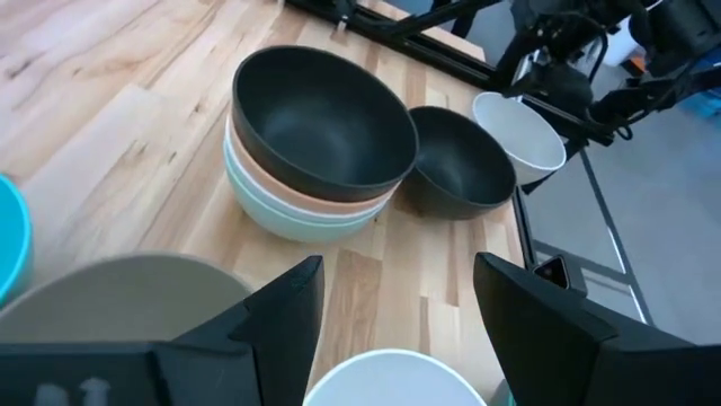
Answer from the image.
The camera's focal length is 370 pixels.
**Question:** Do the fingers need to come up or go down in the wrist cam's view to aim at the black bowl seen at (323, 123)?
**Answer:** Up

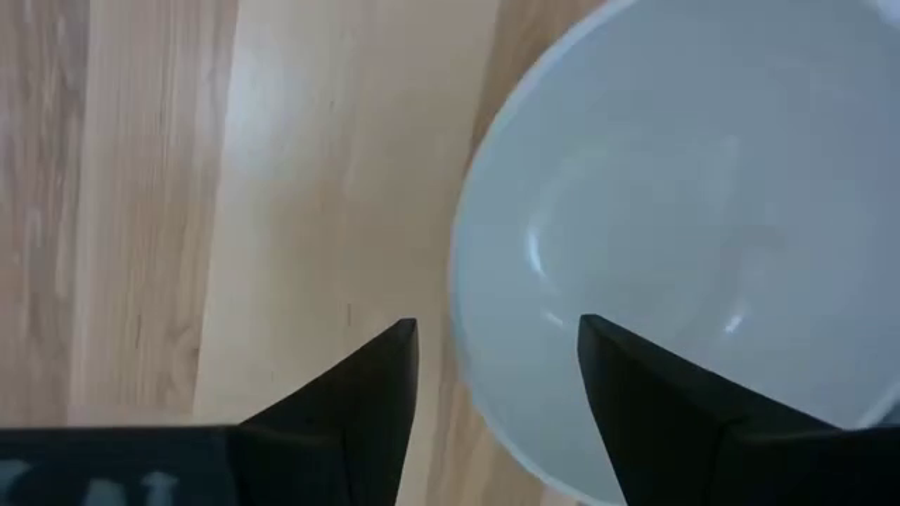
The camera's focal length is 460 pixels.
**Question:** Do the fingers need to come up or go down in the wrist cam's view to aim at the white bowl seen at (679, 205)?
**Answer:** Up

